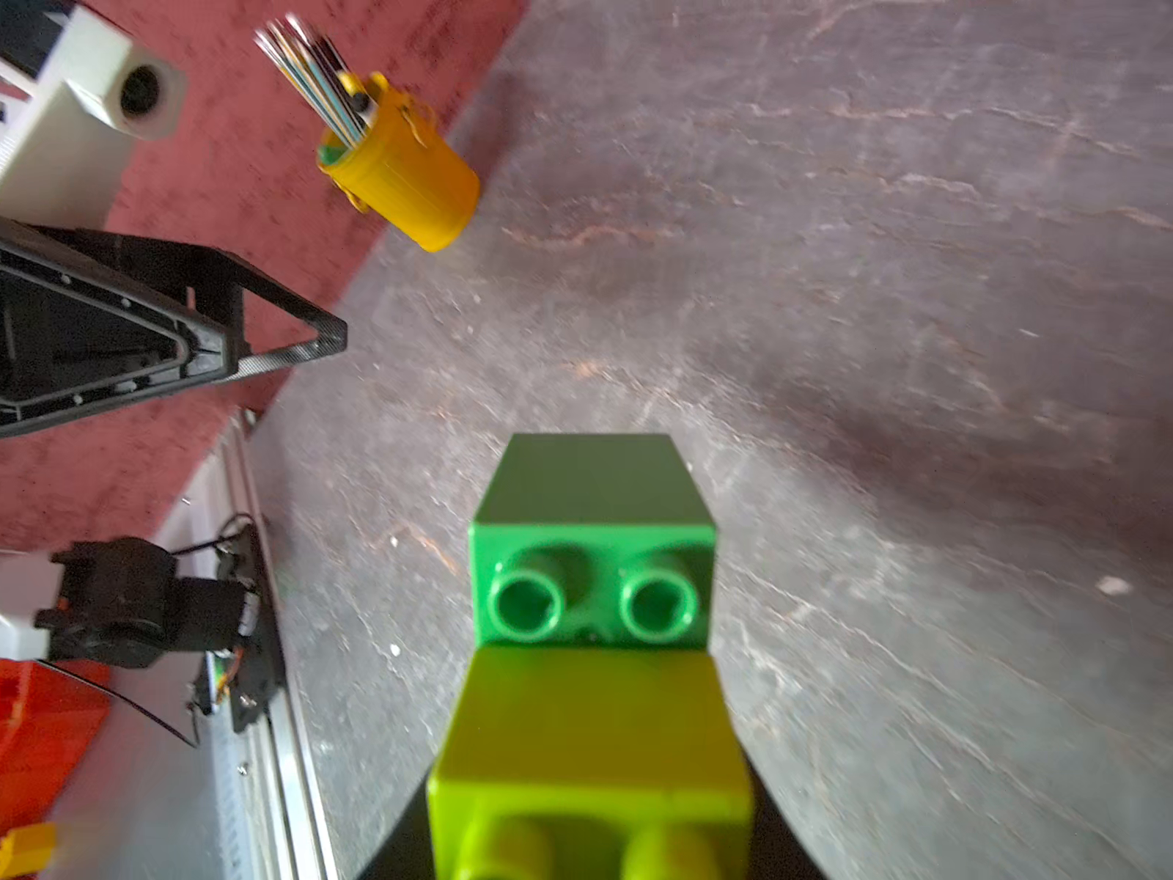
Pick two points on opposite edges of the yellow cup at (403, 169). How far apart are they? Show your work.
Real size ≈ 9.2 cm
Endpoints: (376, 210), (435, 124)
Apparent size = √((435 - 376)² + (210 - 124)²) = 104 px
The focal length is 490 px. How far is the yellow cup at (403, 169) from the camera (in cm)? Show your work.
Distance from the camera = focal length × real size / apparent size = 490 × 9.2 / 104 = 43.3 cm
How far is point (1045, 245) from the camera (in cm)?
22.0
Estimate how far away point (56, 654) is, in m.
0.365
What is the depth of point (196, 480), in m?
0.691
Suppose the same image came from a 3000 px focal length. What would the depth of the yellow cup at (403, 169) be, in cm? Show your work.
Distance from the camera = focal length × real size / apparent size = 3000 × 9.2 / 104 = 265.4 cm
